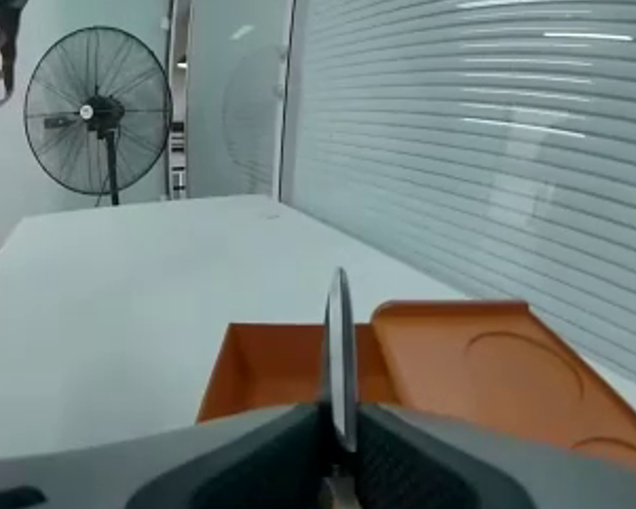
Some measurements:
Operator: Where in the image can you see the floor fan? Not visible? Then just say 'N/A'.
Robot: <91, 119>
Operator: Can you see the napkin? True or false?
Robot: False
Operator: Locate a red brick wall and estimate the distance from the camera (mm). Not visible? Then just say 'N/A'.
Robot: N/A
